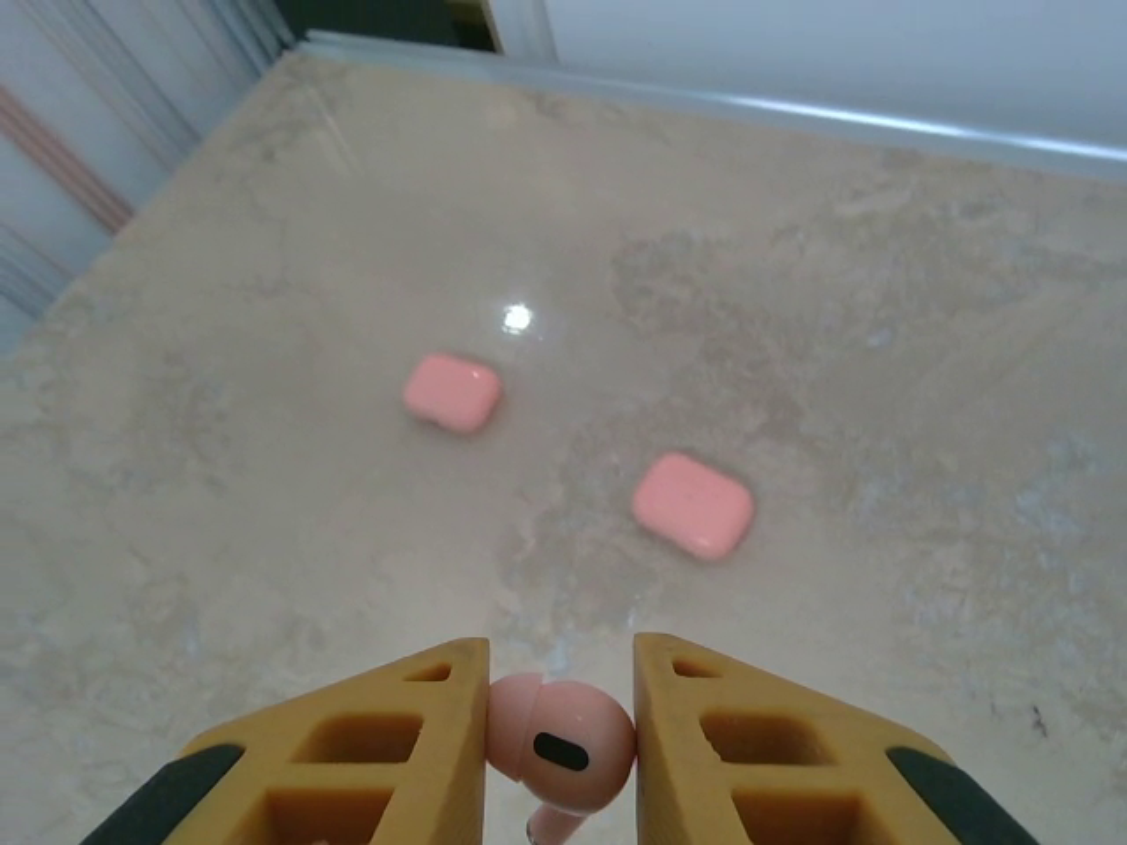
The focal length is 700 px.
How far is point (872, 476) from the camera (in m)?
0.367
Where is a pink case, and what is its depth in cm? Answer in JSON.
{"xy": [687, 502], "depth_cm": 36.2}
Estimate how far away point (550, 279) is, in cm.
48.2
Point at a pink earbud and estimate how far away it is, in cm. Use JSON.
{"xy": [557, 738], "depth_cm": 8.5}
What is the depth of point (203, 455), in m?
0.474
